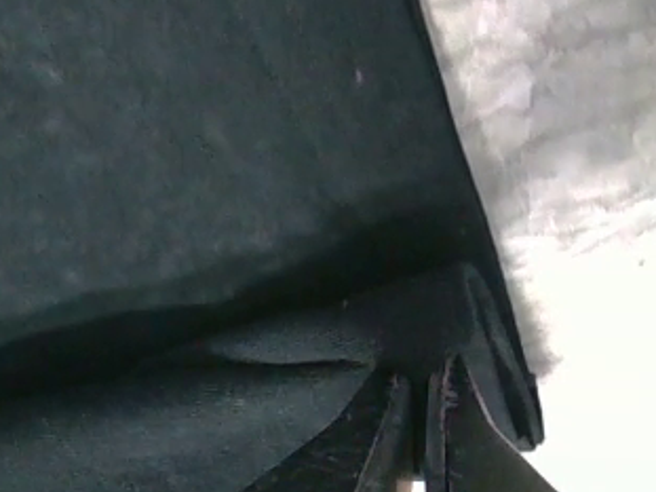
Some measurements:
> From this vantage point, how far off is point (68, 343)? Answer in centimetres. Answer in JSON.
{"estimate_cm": 17.3}
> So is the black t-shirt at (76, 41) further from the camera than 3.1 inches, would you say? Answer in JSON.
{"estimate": true}
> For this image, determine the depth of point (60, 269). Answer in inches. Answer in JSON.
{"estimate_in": 6.2}
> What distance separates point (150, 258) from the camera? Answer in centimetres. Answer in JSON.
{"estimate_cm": 15.6}
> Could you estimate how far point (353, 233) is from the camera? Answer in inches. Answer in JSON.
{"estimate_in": 6.1}
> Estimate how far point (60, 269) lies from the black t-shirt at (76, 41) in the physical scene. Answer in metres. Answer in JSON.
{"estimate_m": 0.050}
